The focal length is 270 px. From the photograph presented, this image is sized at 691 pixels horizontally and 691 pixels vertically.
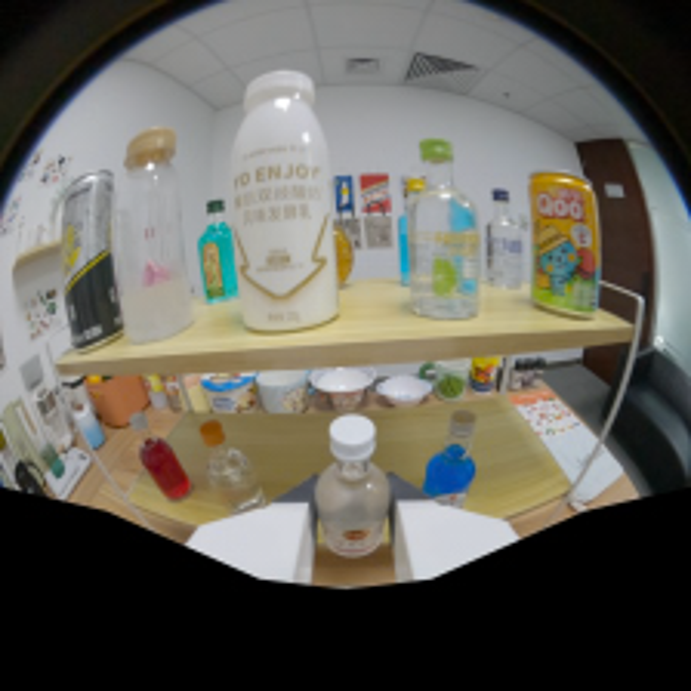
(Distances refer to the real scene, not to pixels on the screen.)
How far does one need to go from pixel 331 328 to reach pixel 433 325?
1.88 inches

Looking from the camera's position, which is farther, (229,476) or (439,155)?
(229,476)

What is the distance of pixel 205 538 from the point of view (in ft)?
0.20

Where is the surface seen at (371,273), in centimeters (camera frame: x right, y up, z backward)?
(18.5, 53.0, -186.3)

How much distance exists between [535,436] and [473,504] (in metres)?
0.14

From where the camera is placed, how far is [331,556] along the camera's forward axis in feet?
0.93

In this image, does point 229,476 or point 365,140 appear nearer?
point 229,476

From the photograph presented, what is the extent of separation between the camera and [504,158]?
1478mm

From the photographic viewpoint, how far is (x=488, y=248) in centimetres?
21.3

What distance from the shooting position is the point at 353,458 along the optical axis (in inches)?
3.52

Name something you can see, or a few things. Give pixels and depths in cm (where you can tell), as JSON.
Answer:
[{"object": "yellow can", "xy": [562, 245], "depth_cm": 10.9}, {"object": "red bottle", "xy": [165, 467], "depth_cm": 18.6}, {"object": "tan-capped bottle", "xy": [155, 239], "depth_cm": 11.7}, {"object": "large white bottle", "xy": [285, 202], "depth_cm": 10.2}, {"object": "small clear bottle", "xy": [232, 473]}, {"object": "dark can", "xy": [91, 263]}]

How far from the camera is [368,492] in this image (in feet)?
0.33

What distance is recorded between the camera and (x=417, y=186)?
0.20m

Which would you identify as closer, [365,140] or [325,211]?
[325,211]

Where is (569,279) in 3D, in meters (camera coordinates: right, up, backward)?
(0.132, 0.040, -0.113)

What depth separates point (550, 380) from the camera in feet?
6.29

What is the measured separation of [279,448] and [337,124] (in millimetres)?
2090

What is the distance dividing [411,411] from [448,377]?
0.985 ft
